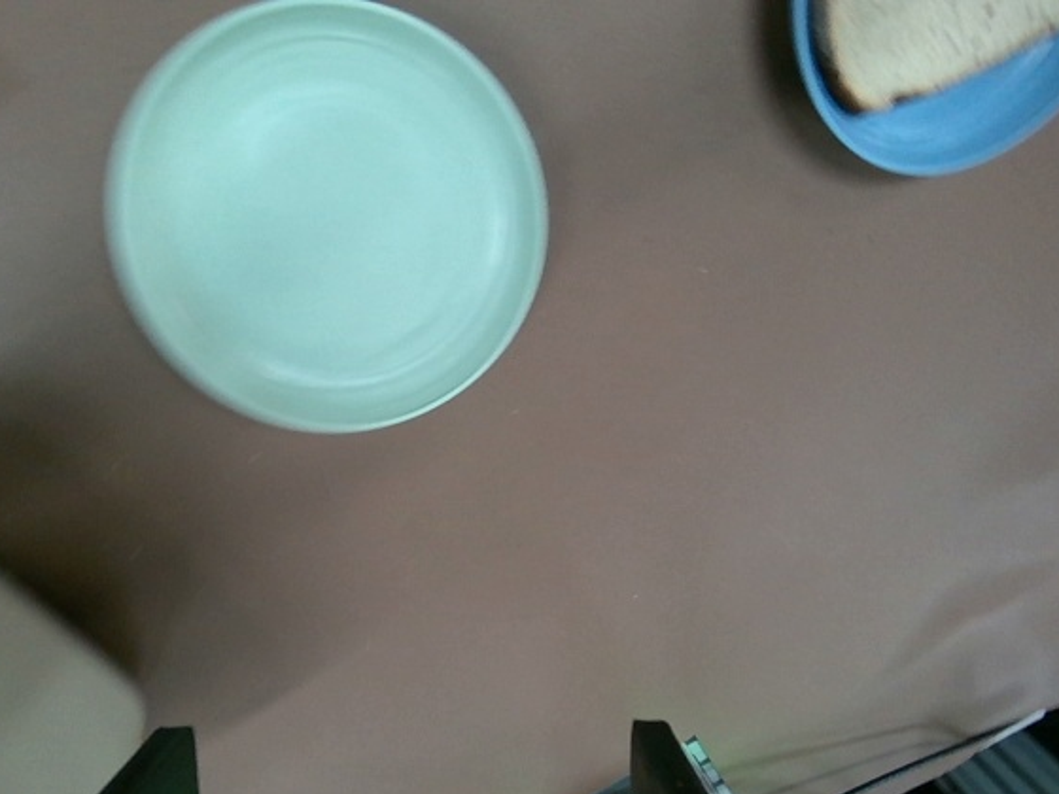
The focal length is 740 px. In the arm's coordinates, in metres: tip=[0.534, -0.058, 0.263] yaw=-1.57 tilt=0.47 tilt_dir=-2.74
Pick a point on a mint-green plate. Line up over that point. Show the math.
Mint-green plate: at (328, 199)
Spot straight below the gripper: (348, 343)
Gap right in the picture ≈ -0.003 m
Gap up in the picture ≈ 0.072 m
Picture right, in the arm's axes = (cos(yaw), sin(yaw)) = (cos(-1.57), sin(-1.57)) = (0.001, -1.000)
Picture up, in the arm's axes = (-sin(yaw), cos(yaw)) = (1.000, 0.001)
Move = gap right * picture right + gap up * picture up = -0.003 * (0.001, -1.000) + 0.072 * (1.000, 0.001) = (0.072, 0.003) m
New position = tip + move = (0.534, -0.058) + (0.072, 0.003) = (0.606, -0.055) m
Distance to move = sqrt(0.072^2 + 0.003^2) = 0.072 m
Lined up already (within 0.02 m)? 0.072 >= 0.02, so no
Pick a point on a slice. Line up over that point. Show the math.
Slice: at (889, 51)
Spot straight below the gripper: (348, 343)
Gap right in the picture ≈ 0.284 m
Gap up in the picture ≈ 0.131 m
Picture right, in the arm's axes = (cos(yaw), sin(yaw)) = (cos(-1.57), sin(-1.57)) = (0.001, -1.000)
Picture up, in the arm's axes = (-sin(yaw), cos(yaw)) = (1.000, 0.001)
Move = gap right * picture right + gap up * picture up = 0.284 * (0.001, -1.000) + 0.131 * (1.000, 0.001) = (0.131, -0.284) m
New position = tip + move = (0.534, -0.058) + (0.131, -0.284) = (0.665, -0.342) m
Distance to move = sqrt(0.131^2 + (-0.284)^2) = 0.313 m
Lined up already (within 0.02 m)? 0.313 >= 0.02, so no
